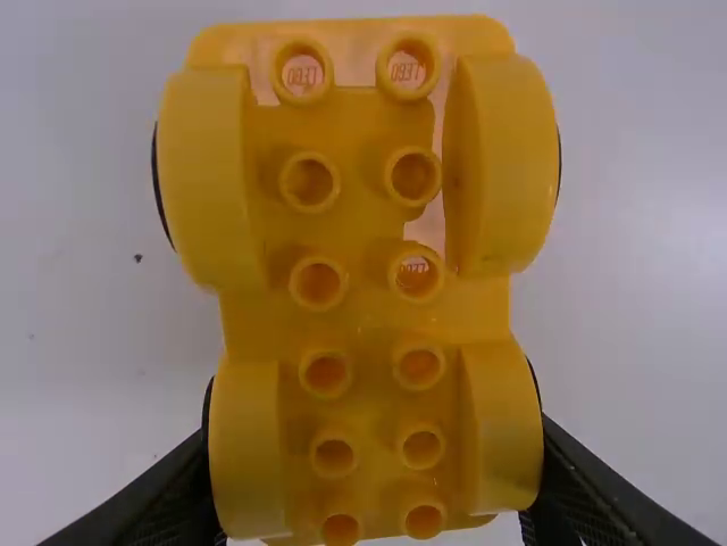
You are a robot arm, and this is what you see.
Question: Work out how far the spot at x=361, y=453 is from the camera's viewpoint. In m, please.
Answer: 0.076 m from the camera.

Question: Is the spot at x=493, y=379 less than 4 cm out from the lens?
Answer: no

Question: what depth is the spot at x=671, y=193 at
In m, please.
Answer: 0.128 m.

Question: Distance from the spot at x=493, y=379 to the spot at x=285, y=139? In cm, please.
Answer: Just about 5.0 cm.

